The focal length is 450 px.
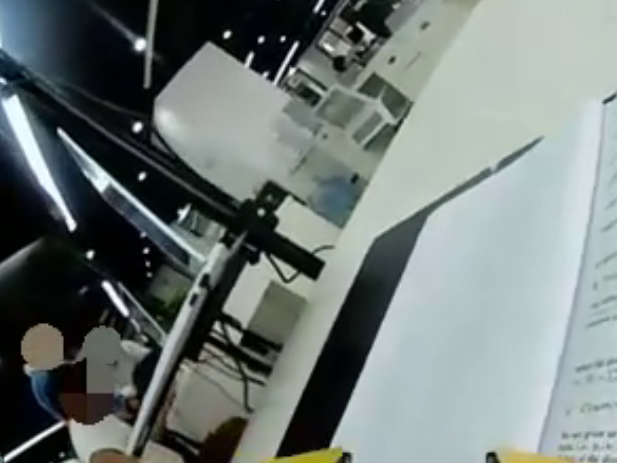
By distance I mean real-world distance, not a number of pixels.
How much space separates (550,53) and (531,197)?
0.198 m

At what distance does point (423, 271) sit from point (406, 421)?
120 millimetres

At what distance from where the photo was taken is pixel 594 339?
121 mm

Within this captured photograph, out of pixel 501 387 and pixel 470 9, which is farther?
pixel 470 9

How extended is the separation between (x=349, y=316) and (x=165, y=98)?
465.9 centimetres

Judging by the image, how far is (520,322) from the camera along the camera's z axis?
166 mm

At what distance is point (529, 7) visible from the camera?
1.568ft

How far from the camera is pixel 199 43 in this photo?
474.5cm

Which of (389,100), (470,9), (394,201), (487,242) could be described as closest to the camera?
(487,242)

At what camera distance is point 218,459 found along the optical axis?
1388mm

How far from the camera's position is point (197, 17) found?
4389 mm

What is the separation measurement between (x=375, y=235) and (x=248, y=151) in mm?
4050

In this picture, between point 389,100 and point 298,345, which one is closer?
point 298,345

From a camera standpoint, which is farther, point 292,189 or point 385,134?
point 292,189

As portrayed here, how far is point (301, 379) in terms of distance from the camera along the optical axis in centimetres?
41.8

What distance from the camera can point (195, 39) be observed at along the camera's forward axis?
463.6 cm

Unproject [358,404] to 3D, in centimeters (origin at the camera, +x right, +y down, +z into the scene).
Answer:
(2.9, 11.0, 26.9)

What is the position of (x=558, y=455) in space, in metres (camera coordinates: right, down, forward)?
(0.073, 0.068, 0.107)

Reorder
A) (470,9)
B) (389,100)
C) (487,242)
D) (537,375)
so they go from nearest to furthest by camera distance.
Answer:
1. (537,375)
2. (487,242)
3. (470,9)
4. (389,100)

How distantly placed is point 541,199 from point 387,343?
0.139 metres

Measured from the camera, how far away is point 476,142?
1.179ft

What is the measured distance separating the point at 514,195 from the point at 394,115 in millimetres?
2992

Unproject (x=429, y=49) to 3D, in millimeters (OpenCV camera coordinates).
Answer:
(660, -1073, 2388)
